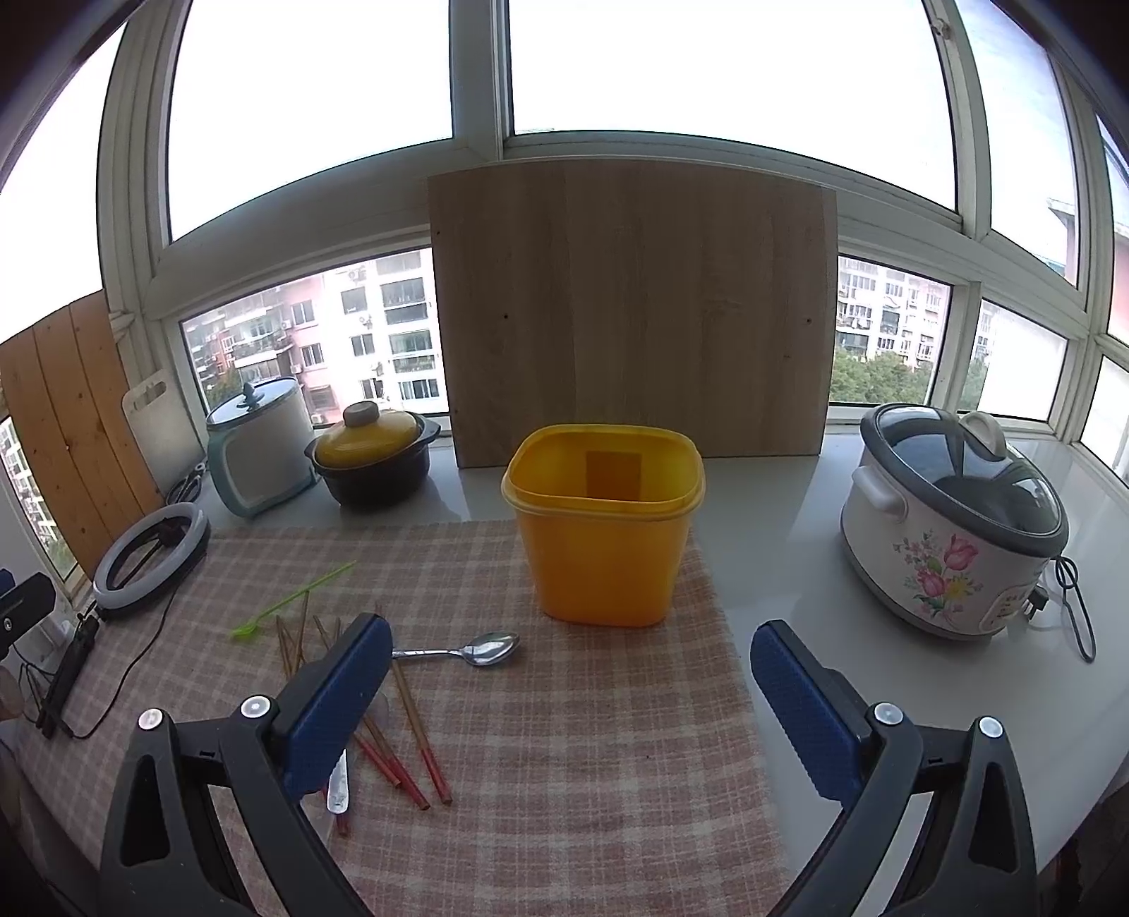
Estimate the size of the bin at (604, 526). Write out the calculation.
Real span ≈ 17.4 cm
Opposite edges: (593, 625), (607, 423)
Span in the image = √((607 - 593)² + (625 - 423)²) = 202 px
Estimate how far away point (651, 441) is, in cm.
36.7
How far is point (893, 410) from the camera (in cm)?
38.9
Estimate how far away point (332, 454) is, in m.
0.486
